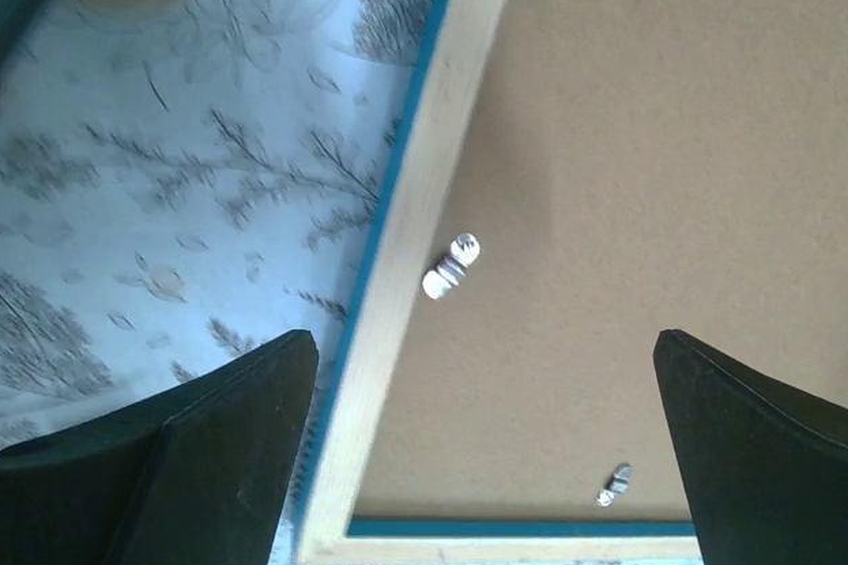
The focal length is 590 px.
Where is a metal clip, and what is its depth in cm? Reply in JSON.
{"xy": [444, 277], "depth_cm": 19.4}
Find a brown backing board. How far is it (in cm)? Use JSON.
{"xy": [764, 166], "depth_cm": 21.5}
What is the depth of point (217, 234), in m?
0.174
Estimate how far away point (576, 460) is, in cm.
25.9
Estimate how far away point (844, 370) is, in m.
0.275
